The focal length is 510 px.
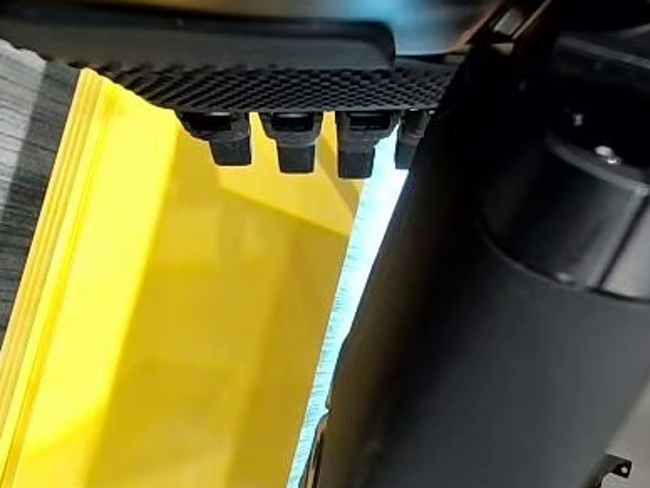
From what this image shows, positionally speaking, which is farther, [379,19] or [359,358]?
[359,358]

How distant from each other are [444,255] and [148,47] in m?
0.048

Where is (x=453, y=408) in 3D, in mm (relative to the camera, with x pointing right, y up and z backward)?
(18, -24, -74)

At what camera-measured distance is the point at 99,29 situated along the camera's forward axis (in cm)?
6.0

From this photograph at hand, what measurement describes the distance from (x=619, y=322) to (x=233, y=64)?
62 mm

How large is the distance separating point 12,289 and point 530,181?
70.0 cm

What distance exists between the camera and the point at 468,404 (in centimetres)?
7.3

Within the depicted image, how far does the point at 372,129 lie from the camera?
5.94 inches

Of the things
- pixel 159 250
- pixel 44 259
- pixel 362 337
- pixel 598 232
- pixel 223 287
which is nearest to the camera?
pixel 598 232

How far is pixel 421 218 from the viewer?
69 millimetres

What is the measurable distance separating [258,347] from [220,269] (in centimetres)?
14.5

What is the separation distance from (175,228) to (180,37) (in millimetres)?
508

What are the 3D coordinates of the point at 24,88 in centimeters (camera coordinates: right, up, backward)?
(-34.6, 17.8, -58.0)

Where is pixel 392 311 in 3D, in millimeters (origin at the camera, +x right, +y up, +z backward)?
(10, -10, -76)

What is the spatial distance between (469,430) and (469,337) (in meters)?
0.017

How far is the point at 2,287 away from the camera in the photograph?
61.7 cm

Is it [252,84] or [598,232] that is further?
[252,84]

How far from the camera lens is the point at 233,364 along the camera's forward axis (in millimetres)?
670

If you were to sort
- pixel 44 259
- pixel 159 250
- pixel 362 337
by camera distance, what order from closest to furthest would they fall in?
pixel 362 337 → pixel 44 259 → pixel 159 250

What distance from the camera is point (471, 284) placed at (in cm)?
6.4

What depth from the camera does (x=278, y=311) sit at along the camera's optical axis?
0.713 meters

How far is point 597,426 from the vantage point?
71 mm
